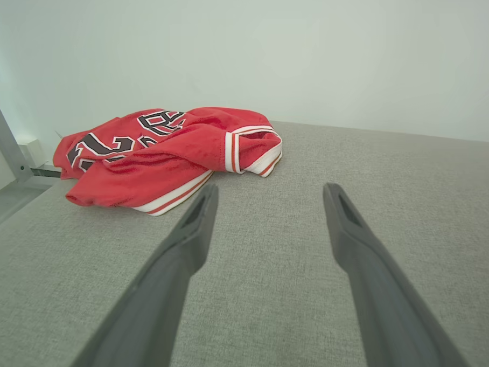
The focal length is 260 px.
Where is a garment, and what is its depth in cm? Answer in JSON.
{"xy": [144, 160], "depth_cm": 25.9}
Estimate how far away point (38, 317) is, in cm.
18.4
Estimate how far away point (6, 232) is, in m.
0.256
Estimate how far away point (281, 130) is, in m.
0.446
